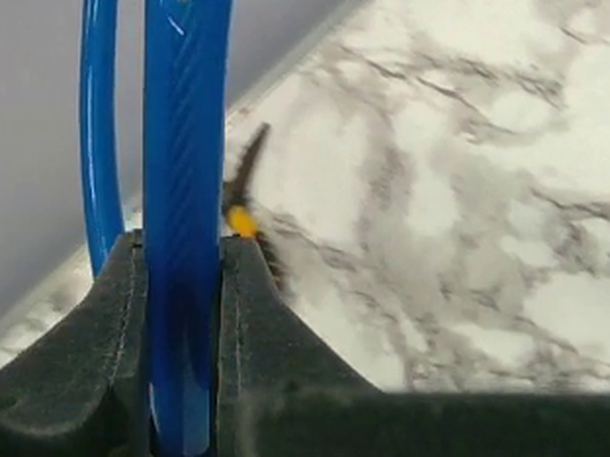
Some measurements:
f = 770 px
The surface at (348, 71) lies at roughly 51.2 centimetres from the camera.
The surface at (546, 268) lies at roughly 38.7 centimetres from the camera.
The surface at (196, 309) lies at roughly 11.8 centimetres from the camera.
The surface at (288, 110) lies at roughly 51.9 centimetres from the camera.
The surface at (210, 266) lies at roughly 11.8 centimetres from the camera.
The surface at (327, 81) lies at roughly 51.6 centimetres from the camera.
